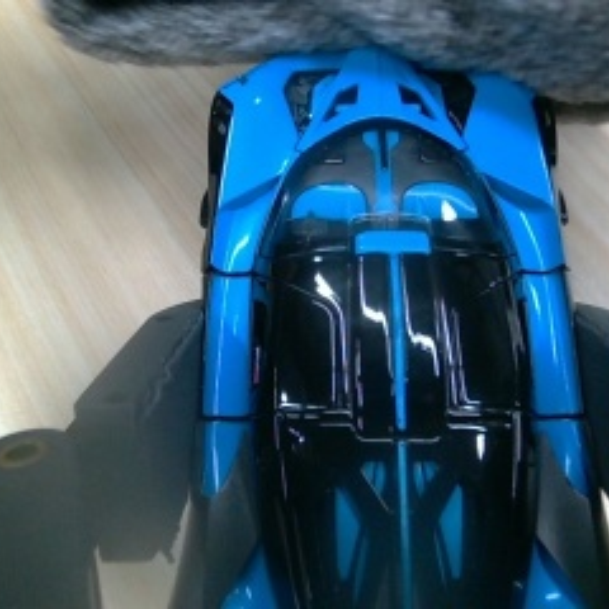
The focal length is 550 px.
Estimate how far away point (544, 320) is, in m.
0.082
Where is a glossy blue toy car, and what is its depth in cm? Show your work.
Position in the image: (392, 425)
Edge pixels: (206, 327), (569, 327)
Size in pixels = 569 − 206 = 363 px
Physical size ≈ 5.4 cm
Depth = focal length × physical size / size in pixels = 550 × 5.4 / 363 = 8.2 cm
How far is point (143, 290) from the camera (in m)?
0.161
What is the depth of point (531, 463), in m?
0.078
